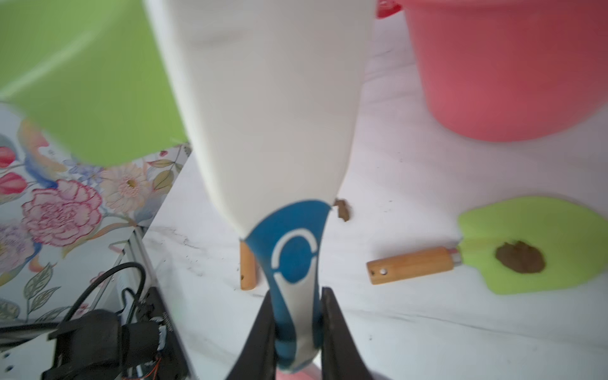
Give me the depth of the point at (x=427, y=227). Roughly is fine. 237 millimetres
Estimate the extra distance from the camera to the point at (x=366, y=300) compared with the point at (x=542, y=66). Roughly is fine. 118 millimetres
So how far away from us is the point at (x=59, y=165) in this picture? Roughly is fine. 456 millimetres
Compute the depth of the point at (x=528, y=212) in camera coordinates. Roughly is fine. 195 millimetres
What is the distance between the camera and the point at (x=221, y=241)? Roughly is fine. 401 millimetres
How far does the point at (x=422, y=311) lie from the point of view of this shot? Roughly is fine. 217 millimetres
